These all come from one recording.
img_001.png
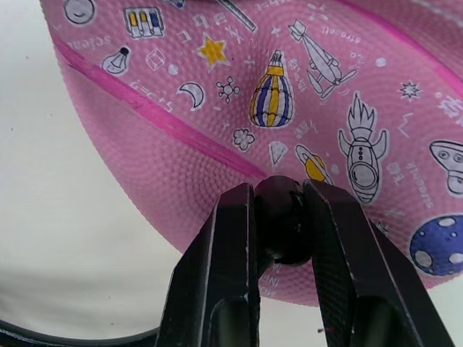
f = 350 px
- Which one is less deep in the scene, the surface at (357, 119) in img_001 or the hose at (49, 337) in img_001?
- the surface at (357, 119) in img_001
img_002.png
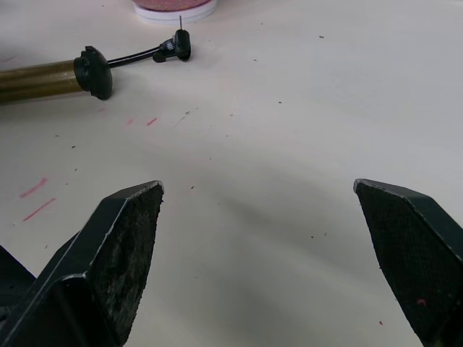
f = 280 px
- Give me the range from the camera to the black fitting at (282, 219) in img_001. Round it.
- 9 centimeters
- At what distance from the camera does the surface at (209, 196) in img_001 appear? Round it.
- 10 centimeters
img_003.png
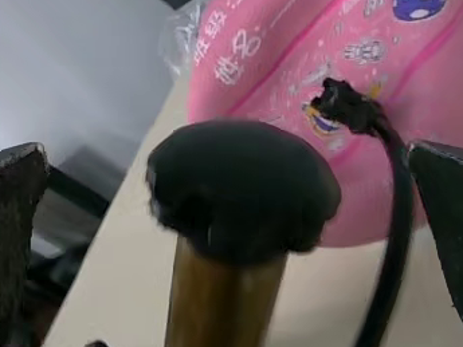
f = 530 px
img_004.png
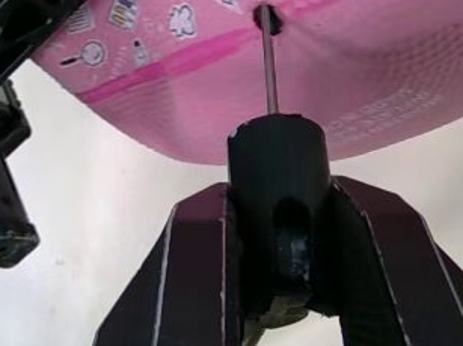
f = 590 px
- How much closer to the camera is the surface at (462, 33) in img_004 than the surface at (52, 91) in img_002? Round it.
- 14 centimeters
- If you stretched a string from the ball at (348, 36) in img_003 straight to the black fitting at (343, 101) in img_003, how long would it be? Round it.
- 4 centimeters
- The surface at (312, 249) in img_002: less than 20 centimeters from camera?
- yes
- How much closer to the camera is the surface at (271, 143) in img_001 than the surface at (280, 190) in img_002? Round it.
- 6 centimeters
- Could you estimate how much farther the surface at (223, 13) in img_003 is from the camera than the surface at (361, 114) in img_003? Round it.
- 5 centimeters
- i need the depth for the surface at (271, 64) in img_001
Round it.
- 10 centimeters
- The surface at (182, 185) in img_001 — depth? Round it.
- 10 centimeters
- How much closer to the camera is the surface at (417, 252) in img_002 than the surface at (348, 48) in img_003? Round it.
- 17 centimeters
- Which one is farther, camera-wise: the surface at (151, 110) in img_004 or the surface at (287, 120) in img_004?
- the surface at (151, 110) in img_004
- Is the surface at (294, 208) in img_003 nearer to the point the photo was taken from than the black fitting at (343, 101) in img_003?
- yes
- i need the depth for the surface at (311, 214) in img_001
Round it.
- 9 centimeters
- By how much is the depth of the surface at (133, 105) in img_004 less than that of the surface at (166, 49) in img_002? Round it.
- 13 centimeters
